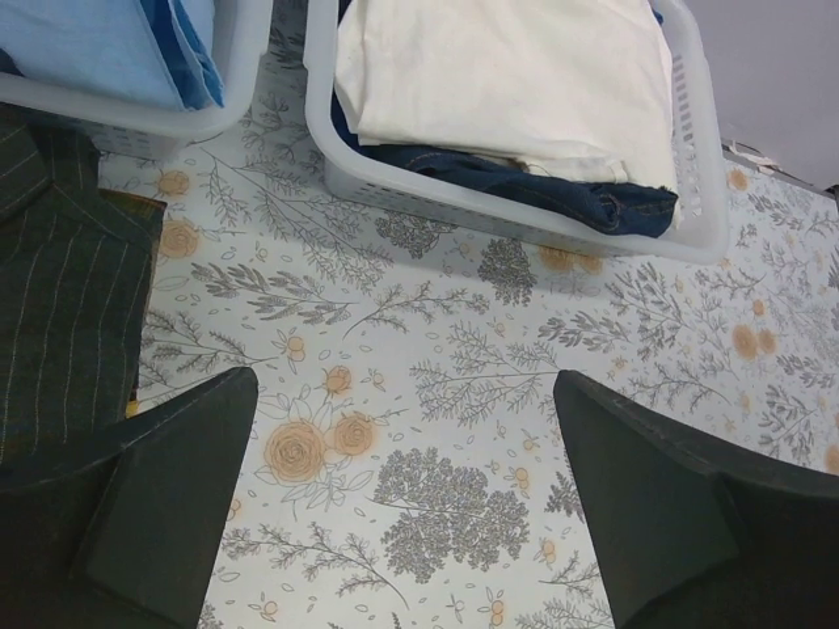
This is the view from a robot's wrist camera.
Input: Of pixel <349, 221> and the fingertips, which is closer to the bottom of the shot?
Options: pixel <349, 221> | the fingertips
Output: the fingertips
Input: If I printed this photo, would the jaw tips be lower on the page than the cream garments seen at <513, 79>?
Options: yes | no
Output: yes
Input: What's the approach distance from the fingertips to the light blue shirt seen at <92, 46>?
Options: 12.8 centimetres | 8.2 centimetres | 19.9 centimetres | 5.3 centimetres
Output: 12.8 centimetres
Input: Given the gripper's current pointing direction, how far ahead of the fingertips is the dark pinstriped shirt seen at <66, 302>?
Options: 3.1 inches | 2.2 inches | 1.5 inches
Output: 3.1 inches
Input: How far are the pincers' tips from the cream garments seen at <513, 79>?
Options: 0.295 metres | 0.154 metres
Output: 0.295 metres
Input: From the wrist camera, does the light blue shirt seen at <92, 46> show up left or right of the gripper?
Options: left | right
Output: left
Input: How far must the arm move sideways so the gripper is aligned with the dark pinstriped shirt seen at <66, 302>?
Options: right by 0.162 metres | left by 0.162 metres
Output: left by 0.162 metres
